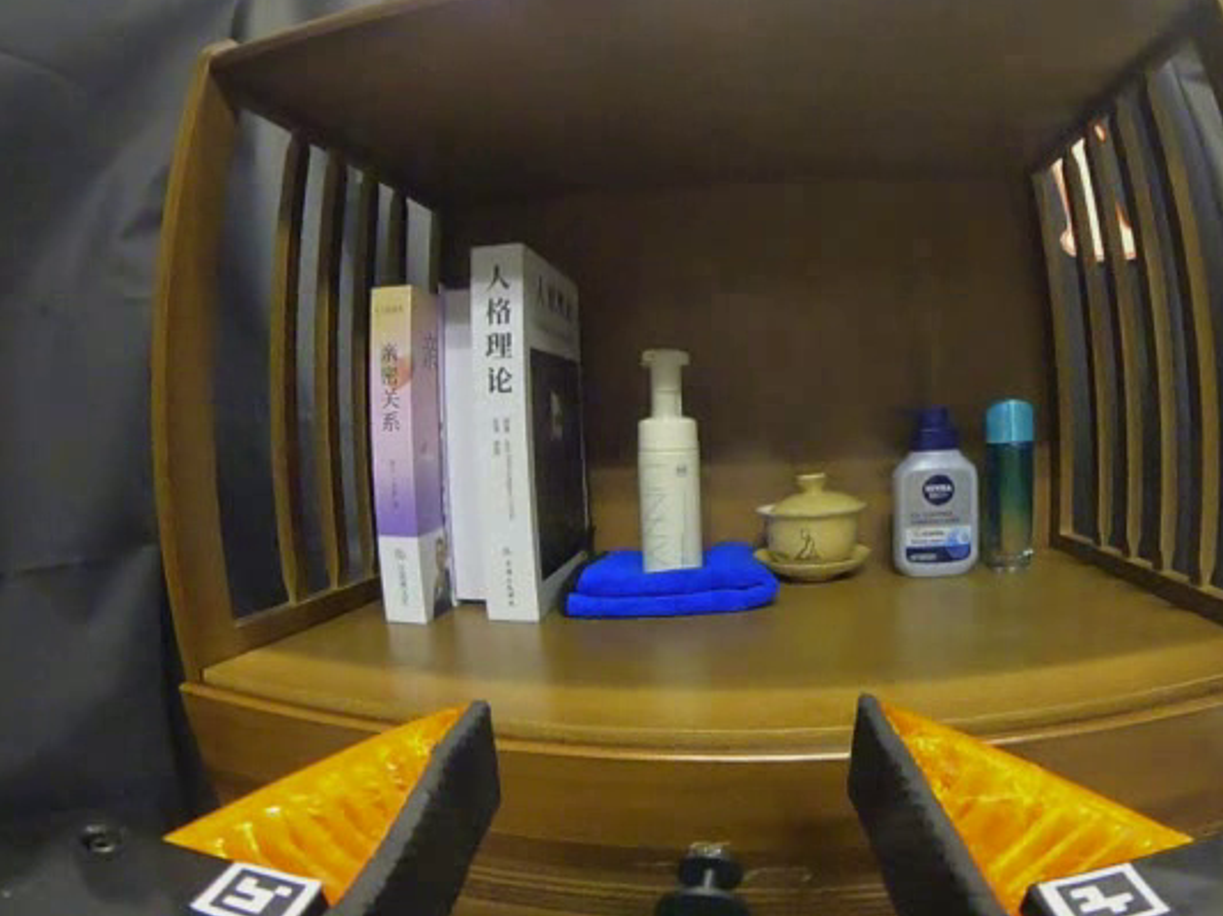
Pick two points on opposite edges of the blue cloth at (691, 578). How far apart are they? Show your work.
Actual size ~ 12.4 cm
Edge pixels: (575, 587), (772, 573)
Apparent size = sqrt((772 - 575)**2 + (587 - 573)**2) = 197 px
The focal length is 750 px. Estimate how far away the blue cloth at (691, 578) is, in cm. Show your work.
Depth = focal length * actual size / apparent size = 750 * 12.4 / 197 = 47.2 cm
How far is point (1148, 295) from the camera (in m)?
0.402
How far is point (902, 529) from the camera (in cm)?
52.1
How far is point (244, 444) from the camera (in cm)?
83.5
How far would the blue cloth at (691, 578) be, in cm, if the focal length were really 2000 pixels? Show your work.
Depth = focal length * actual size / apparent size = 2000 * 12.4 / 197 = 125.9 cm
